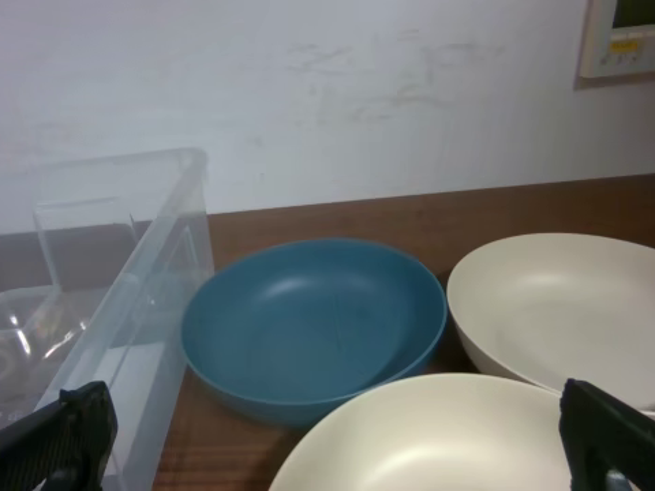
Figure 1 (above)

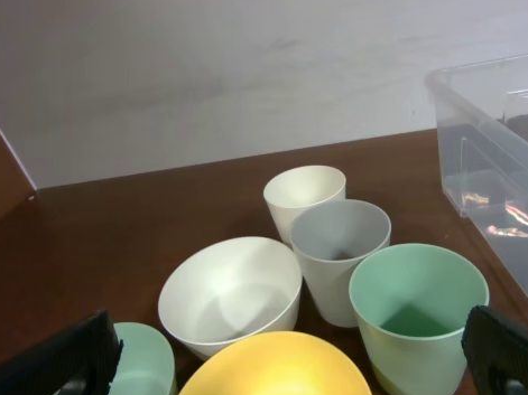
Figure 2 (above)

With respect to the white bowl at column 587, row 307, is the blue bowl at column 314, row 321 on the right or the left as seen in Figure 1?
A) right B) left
B)
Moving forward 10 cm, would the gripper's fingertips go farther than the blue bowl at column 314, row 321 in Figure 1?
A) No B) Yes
A)
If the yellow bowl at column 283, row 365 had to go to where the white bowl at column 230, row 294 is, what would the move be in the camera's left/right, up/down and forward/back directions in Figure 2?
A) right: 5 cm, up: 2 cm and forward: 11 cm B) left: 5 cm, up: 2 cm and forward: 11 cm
B)
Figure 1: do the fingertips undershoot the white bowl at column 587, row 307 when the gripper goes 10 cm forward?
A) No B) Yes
B)
